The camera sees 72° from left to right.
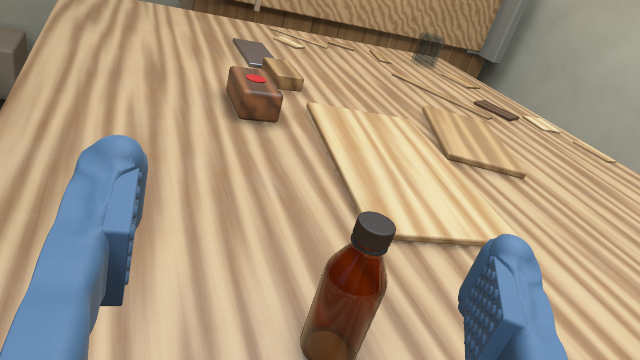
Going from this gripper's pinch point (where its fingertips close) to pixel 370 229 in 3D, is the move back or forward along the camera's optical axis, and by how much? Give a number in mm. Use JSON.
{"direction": "forward", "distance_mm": 201}

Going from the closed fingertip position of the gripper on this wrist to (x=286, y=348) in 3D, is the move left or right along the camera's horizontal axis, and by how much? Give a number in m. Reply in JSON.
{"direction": "left", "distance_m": 0.030}

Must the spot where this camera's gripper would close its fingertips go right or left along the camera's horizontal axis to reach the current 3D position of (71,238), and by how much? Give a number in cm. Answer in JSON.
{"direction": "left", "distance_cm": 4.8}

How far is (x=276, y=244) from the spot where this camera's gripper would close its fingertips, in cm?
40.7

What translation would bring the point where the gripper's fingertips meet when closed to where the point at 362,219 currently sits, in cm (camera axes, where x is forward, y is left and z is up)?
(21.1, -3.5, -1.7)

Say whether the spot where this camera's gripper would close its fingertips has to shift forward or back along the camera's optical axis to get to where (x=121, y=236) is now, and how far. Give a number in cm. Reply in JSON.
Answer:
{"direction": "back", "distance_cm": 4.4}

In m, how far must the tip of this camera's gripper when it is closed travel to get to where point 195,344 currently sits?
0.303

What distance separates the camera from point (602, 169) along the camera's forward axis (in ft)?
3.759

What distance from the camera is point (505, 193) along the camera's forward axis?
2.780ft

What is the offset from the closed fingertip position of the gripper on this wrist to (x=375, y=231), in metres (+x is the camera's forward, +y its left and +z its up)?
(0.201, -0.044, -0.026)

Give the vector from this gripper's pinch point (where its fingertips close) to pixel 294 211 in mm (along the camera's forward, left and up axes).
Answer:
(470, 34, -30)

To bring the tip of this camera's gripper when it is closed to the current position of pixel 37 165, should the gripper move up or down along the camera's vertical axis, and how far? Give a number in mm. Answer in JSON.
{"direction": "up", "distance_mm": 32}

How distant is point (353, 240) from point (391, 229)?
32 millimetres

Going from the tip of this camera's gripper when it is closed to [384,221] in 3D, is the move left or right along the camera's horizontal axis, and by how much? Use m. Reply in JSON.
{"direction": "right", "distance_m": 0.053}

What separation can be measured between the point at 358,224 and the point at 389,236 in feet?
0.084

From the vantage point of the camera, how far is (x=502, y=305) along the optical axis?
0.348ft

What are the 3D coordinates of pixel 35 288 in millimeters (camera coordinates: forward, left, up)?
(75, 49, -19)

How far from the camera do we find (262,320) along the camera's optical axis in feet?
1.405

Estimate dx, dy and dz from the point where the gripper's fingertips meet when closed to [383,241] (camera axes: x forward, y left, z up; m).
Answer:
(0.203, -0.050, -0.034)

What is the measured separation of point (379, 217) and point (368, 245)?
27mm
